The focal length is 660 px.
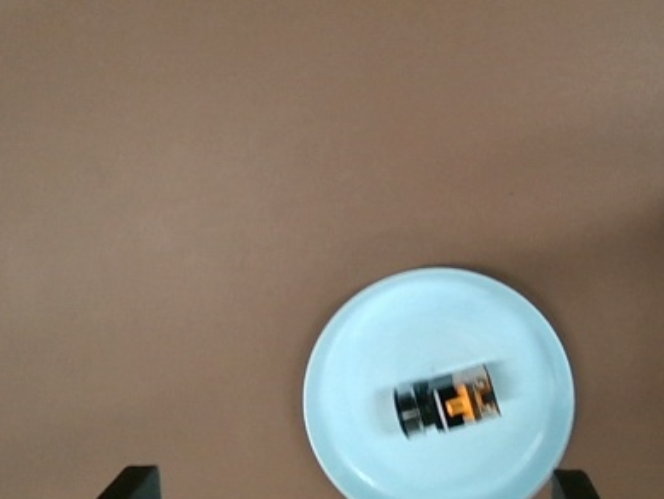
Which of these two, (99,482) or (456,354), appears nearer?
(456,354)

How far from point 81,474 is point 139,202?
0.669ft

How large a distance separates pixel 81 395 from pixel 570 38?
1.394 feet

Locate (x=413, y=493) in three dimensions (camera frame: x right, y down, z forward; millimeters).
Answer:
(59, 175, 469)

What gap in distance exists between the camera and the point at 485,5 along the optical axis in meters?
0.437

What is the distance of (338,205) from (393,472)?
0.194 m

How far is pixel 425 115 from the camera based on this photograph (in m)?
0.448

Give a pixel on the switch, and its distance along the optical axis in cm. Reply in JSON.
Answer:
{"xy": [448, 402], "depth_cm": 43.2}

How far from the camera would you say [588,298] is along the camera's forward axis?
0.449m

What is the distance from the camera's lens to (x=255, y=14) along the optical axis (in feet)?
1.486

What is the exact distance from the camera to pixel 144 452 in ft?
1.615

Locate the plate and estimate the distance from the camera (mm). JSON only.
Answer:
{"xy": [378, 351], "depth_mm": 462}

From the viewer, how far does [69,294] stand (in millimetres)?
486

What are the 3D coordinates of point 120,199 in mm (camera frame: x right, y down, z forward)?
(-146, -35, 475)

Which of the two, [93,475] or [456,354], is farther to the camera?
[93,475]

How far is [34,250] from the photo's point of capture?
485 mm

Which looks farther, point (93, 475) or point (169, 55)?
point (93, 475)

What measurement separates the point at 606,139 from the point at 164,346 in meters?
0.341

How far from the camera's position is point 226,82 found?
460 millimetres
